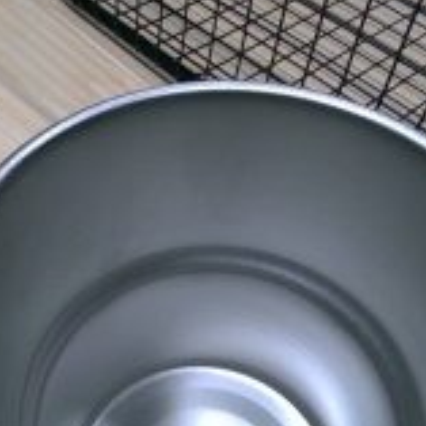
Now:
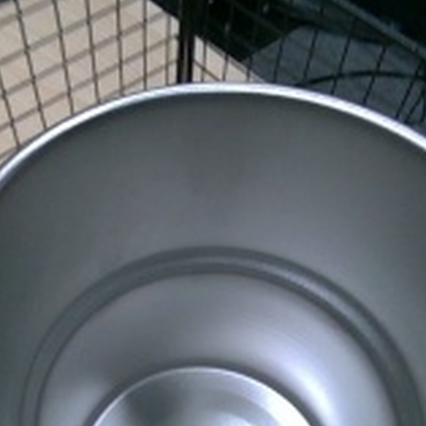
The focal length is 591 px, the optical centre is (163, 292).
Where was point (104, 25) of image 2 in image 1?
out of view
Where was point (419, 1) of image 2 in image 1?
out of view
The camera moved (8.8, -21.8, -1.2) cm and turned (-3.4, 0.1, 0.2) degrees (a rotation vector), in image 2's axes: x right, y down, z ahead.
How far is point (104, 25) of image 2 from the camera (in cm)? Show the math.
Match in image 1: out of view, so can't triangulate
Depth by eye ≈ 42.6 cm
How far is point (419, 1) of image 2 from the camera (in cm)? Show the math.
Match in image 1: out of view, so can't triangulate
Depth by eye ≈ 139.2 cm
